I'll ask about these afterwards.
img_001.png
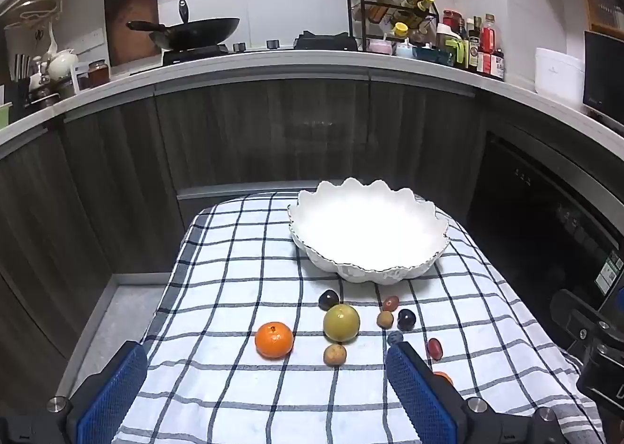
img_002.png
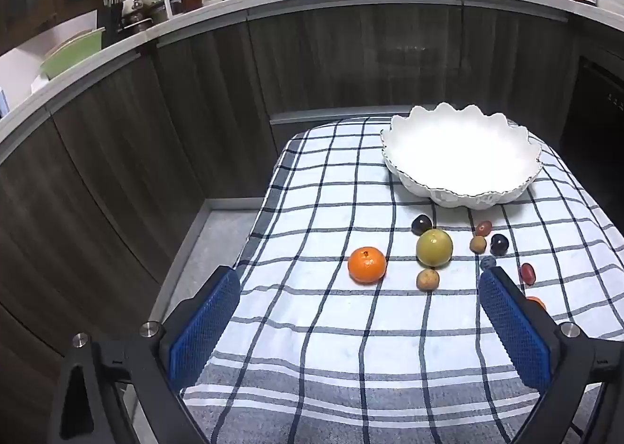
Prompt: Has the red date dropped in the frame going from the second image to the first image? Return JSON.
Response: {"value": "yes"}

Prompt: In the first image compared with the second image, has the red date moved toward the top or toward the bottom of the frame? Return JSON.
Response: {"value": "toward the bottom"}

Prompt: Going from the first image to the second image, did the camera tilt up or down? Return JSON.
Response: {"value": "down"}

